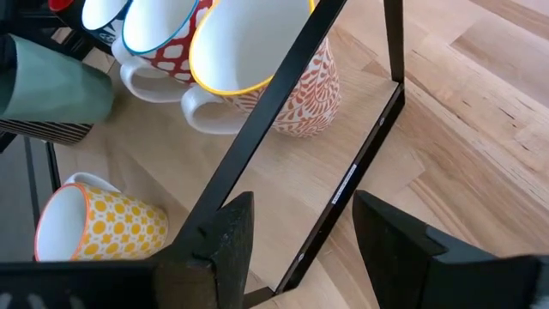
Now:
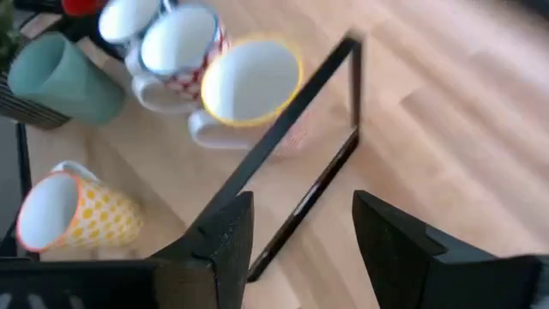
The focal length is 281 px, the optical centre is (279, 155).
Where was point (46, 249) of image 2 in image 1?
hidden
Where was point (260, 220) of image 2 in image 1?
[290, 214]
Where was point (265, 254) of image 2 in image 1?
[302, 254]
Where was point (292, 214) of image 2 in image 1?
[330, 202]
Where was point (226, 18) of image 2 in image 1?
out of view
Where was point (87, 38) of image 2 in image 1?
[97, 46]
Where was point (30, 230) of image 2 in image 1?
[47, 251]
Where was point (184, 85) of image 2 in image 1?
[174, 61]
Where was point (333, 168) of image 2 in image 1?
[374, 140]
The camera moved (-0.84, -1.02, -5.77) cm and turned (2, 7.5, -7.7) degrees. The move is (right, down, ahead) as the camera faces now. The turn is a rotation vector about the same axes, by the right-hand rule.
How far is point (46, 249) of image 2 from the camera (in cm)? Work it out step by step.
Match in image 1: hidden, so can't triangulate
Estimated depth ≈ 28.1 cm
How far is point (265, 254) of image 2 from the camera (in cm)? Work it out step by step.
Match in image 1: (302, 254)
Lens distortion: small
With the camera's turn undone = (302, 254) rotated by (-2, -7.5, 7.7) degrees = (251, 265)
Parallax in x = 251 - 265 = -14 px
Pixels from centre = 251 - 279 = -28 px
Depth = (focal length × move right - pixels from centre × move ahead) / parallax = (281 × (-0.84) - (-28) × (-5.77)) / (-14) = (-236.04 - 161.56) / (-14) = -397.6 / (-14) = 28.4 cm
